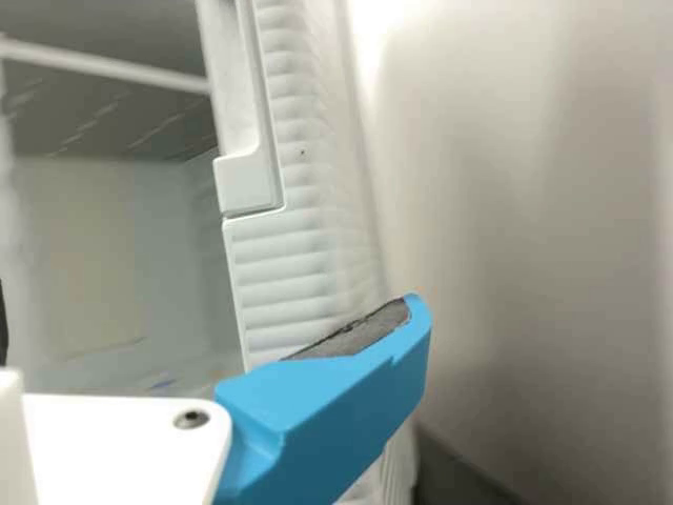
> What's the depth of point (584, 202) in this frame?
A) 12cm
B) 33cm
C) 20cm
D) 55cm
C
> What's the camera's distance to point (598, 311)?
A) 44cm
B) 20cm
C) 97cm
B
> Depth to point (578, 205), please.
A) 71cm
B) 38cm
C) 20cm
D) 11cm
C
